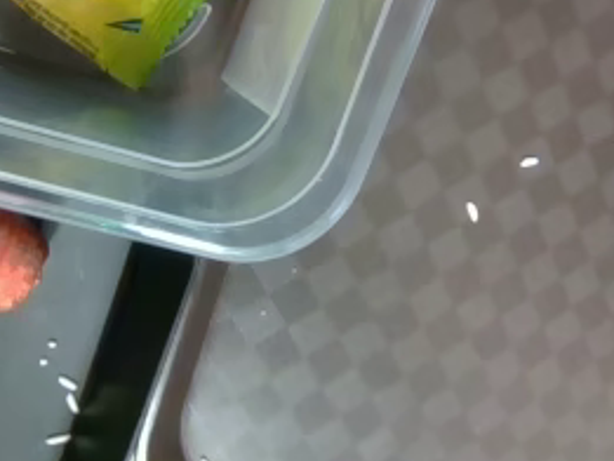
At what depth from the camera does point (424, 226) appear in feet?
0.778

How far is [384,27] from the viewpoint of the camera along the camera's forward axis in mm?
120

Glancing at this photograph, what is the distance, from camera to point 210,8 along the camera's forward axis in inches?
7.75

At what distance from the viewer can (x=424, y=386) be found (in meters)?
0.255

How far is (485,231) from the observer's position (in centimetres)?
24.3

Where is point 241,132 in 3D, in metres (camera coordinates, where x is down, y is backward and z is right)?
(-0.020, -0.155, -0.013)

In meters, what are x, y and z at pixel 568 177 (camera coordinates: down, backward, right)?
(-0.017, -0.245, 0.085)

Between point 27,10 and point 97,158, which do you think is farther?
point 27,10

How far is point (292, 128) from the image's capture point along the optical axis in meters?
0.138

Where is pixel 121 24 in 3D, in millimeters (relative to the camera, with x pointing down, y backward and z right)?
(-52, -190, -46)

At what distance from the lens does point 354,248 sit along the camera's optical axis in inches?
9.18

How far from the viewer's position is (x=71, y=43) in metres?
0.188

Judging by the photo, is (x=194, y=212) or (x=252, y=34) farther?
(x=252, y=34)

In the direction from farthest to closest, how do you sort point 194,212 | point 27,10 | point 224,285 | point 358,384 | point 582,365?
point 582,365 → point 358,384 → point 224,285 → point 27,10 → point 194,212

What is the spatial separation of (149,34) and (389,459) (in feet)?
0.521

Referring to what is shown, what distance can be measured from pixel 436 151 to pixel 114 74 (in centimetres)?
9.7

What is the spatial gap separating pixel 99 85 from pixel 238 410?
108 mm

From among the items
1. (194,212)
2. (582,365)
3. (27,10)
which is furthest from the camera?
(582,365)

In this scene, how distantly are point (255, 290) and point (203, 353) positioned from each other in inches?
0.96

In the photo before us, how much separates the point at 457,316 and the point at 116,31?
13.8cm

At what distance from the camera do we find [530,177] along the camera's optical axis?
0.242 meters

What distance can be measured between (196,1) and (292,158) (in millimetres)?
80

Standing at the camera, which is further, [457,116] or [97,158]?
[457,116]
